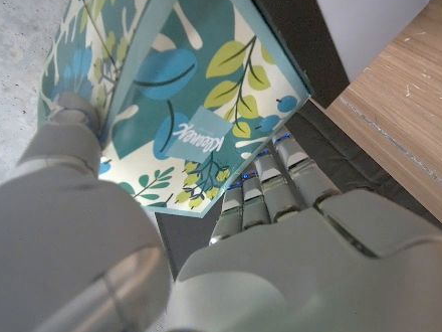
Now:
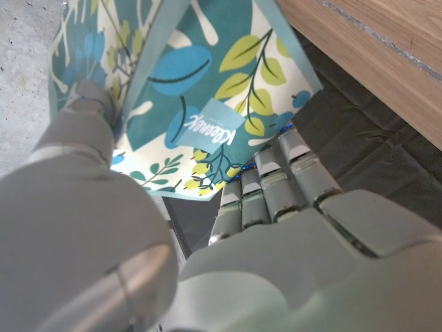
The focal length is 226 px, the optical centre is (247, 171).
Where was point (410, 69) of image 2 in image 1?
[381, 137]
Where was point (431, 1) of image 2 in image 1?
[380, 96]
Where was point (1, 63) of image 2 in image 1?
[24, 107]
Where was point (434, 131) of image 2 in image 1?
[413, 189]
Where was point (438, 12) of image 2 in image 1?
[387, 104]
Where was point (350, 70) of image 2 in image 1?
[337, 124]
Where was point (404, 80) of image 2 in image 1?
[379, 144]
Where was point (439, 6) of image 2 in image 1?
[387, 101]
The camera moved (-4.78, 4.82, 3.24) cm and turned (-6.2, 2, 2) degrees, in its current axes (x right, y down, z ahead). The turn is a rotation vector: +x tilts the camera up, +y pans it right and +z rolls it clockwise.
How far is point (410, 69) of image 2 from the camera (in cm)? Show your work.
Match in image 1: (381, 137)
Lens distortion: small, but non-square pixels can throw off triangulation
Depth ≈ 38.5 cm
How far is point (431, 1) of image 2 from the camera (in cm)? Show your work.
Match in image 1: (380, 96)
Lens distortion: small, but non-square pixels can throw off triangulation
Depth ≈ 25.1 cm
